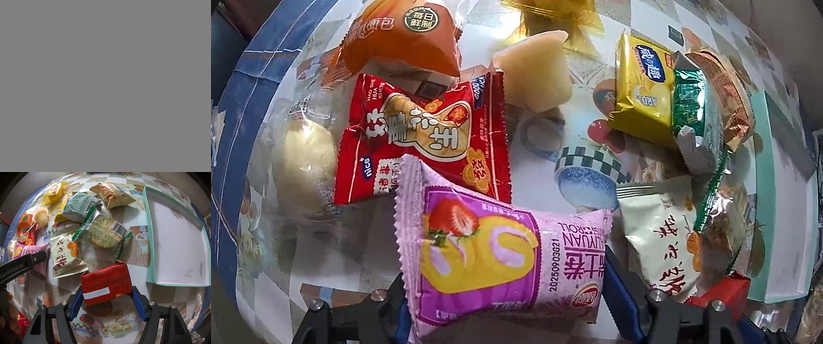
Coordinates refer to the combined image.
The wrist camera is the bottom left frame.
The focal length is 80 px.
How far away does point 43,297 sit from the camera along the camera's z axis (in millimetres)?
123

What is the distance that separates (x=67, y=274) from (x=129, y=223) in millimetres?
143

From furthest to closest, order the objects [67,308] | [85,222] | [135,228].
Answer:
1. [135,228]
2. [85,222]
3. [67,308]

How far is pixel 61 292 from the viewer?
0.125 m

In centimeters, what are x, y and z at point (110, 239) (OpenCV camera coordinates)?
(0.5, -3.6, 11.1)

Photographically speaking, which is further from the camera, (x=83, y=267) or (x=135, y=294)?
(x=83, y=267)

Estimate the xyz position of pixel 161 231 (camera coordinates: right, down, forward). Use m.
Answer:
(0.111, -0.070, 0.128)

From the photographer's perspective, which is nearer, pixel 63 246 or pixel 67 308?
pixel 67 308

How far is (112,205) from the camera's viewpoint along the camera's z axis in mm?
120

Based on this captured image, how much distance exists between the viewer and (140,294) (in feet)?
0.289

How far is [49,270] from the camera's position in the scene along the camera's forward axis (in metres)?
0.131

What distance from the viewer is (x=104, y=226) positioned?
0.358 feet

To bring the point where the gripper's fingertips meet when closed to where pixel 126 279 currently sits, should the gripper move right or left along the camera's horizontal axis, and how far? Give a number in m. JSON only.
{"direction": "right", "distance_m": 0.023}

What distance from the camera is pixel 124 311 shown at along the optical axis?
118mm

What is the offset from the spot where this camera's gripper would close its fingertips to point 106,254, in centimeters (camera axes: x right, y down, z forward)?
(-0.2, -5.4, 0.1)

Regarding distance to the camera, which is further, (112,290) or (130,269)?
(130,269)

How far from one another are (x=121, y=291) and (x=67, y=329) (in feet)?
0.248

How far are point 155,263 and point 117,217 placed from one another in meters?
0.111

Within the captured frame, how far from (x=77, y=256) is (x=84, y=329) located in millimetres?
133

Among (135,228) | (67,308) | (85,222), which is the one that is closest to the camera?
(67,308)

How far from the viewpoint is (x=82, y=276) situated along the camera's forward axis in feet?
0.324

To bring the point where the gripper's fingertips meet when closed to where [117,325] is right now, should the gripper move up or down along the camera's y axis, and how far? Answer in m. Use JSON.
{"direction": "down", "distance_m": 0.070}

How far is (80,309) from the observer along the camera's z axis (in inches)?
4.73

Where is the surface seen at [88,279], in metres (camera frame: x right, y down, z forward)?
(-0.023, 0.018, 0.098)

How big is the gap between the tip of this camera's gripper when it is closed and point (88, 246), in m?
0.076

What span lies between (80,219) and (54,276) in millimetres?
105

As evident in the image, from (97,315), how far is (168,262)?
0.160 m
